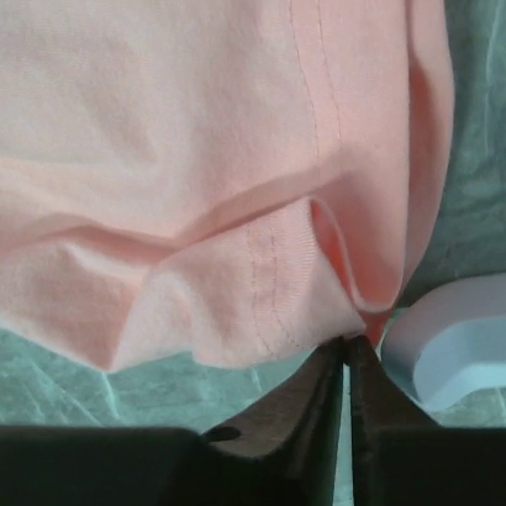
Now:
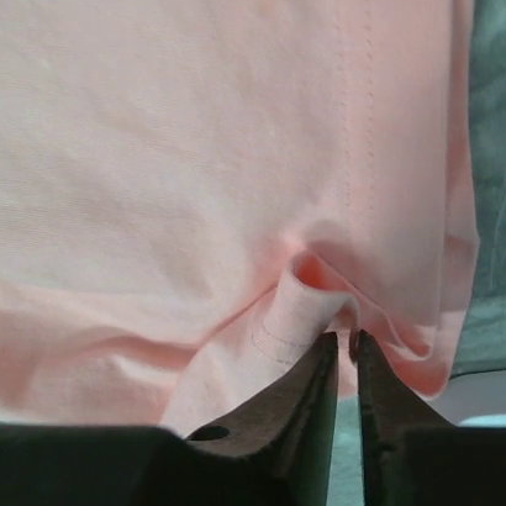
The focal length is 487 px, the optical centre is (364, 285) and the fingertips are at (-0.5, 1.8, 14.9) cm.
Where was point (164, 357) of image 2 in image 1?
[127, 249]
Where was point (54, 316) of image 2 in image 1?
[11, 203]
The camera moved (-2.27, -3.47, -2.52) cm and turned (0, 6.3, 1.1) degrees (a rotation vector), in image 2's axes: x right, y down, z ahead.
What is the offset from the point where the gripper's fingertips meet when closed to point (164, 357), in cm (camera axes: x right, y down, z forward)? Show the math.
Same point in image 1: (127, 249)
Lens distortion: small
Without the rotation = (127, 249) rotated by (0, -6.3, -1.1) degrees = (56, 252)
Parallax in x = 56 - 164 = -108 px
Pixels from centre = 56 - 364 = -308 px
Depth = (focal length * move right - pixels from centre * move ahead) / parallax = (487 * (-2.27) - (-308) * (-2.52)) / (-108) = (-1105.49 - 776.16) / (-108) = -1881.65 / (-108) = 17.4 cm
Right of the camera = (x - centre x) * depth / focal length = (164 - 364) * 17.4 / 487 = -7.1 cm
Down from the camera = (y - centre y) * depth / focal length = (357 - 285) * 17.4 / 487 = 2.6 cm
From the fingertips = (right, down, depth) - fingertips = (-7.1, 2.6, 17.4) - (-0.5, 1.8, 14.9) = (-6.6, 0.8, 2.5) cm
Between the fingers? no
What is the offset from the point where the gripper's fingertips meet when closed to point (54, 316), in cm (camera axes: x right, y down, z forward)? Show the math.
Same point in image 1: (11, 203)
Lens distortion: small
Without the rotation = (11, 203) rotated by (0, -6.3, -1.1) degrees = (-80, 203)
Parallax in x = -80 - 54 = -134 px
Pixels from centre = -80 - 364 = -444 px
Depth = (focal length * move right - pixels from centre * move ahead) / parallax = (487 * (-2.27) - (-444) * (-2.52)) / (-134) = (-1105.49 - 1118.88) / (-134) = -2224.37 / (-134) = 16.6 cm
Right of the camera = (x - centre x) * depth / focal length = (54 - 364) * 16.6 / 487 = -10.6 cm
Down from the camera = (y - centre y) * depth / focal length = (316 - 285) * 16.6 / 487 = 1.1 cm
From the fingertips = (right, down, depth) - fingertips = (-10.6, 1.1, 16.6) - (-0.5, 1.8, 14.9) = (-10.1, -0.7, 1.7) cm
Between the fingers? no
